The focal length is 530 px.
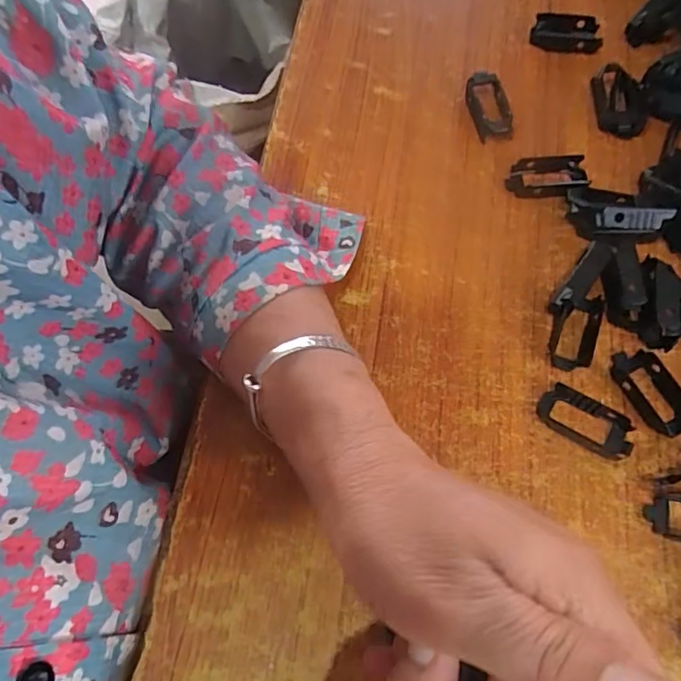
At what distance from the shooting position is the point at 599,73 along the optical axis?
359mm

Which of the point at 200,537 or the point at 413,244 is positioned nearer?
the point at 200,537

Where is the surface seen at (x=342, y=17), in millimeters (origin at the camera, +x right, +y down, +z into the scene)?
(3, -234, 401)

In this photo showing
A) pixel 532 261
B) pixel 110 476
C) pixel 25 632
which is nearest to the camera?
pixel 25 632

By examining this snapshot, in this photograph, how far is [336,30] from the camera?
15.57 inches

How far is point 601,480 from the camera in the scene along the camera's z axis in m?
0.258

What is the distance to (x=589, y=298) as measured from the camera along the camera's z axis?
298 millimetres

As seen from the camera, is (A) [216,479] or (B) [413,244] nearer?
(A) [216,479]

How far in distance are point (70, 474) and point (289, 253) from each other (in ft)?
0.406

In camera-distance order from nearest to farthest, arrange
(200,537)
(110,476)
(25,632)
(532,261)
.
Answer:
(25,632), (110,476), (200,537), (532,261)

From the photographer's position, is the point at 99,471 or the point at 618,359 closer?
the point at 99,471

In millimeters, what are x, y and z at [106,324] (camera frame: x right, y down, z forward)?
(-96, -6, 228)

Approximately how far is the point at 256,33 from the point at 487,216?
1.717 ft

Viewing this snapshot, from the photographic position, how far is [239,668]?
232mm

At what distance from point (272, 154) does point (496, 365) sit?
197 millimetres

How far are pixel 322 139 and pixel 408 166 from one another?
59 millimetres

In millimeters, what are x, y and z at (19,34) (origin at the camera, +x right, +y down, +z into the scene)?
(-114, -109, 207)

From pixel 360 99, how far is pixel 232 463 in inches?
9.97

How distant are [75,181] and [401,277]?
17.0 centimetres

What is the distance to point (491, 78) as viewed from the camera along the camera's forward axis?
0.355m

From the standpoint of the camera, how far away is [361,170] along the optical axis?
343 mm

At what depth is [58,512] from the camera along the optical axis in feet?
0.652

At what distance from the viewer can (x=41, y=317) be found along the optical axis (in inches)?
8.27
